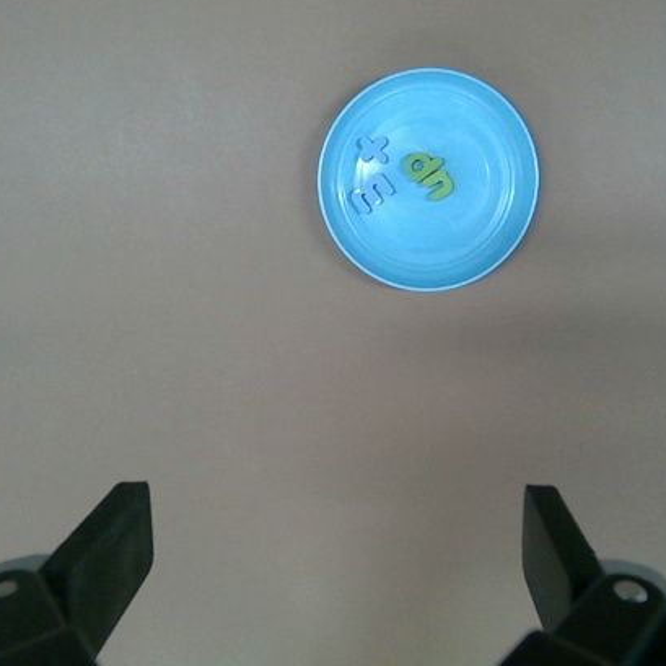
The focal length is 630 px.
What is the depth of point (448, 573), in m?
0.665
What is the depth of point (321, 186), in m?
0.577
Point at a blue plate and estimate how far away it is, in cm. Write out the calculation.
Location: (427, 176)
Opposite edges: (428, 69), (428, 290)
Apparent size = 290 - 69 = 221 px
Actual size ≈ 20.1 cm
Distance from the camera = focal length · actual size / apparent size = 630 · 20.1 / 221 = 57.3 cm
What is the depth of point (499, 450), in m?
0.641
